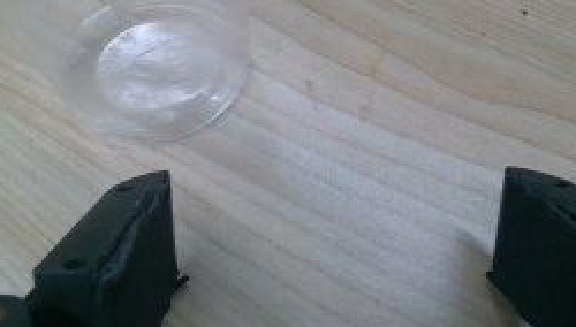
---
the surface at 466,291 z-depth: 10 cm
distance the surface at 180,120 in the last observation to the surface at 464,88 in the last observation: 7 cm
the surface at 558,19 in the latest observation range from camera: 14 cm
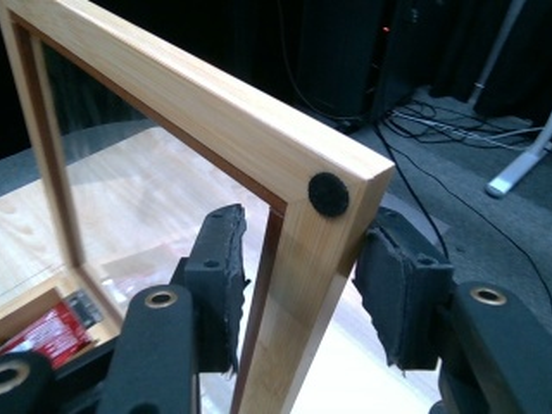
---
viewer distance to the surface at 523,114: 182 cm
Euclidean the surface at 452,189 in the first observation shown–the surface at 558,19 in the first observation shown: 7 cm
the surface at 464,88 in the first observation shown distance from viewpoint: 13 cm
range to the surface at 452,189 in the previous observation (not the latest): 11 cm
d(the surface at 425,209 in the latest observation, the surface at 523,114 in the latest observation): 88 cm
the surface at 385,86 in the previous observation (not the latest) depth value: 13 cm
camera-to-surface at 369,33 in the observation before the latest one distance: 14 cm
